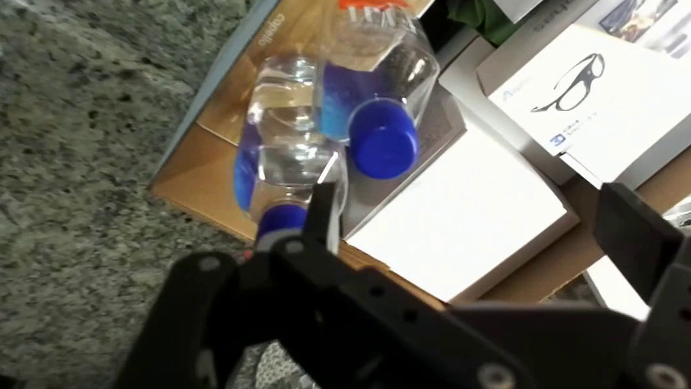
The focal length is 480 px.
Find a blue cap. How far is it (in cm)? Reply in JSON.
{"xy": [381, 128], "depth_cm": 19.0}
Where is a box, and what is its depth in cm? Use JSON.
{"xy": [646, 70], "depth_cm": 33.7}
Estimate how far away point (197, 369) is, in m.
0.079
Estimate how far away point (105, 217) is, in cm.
49.6
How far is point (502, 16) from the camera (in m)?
0.379
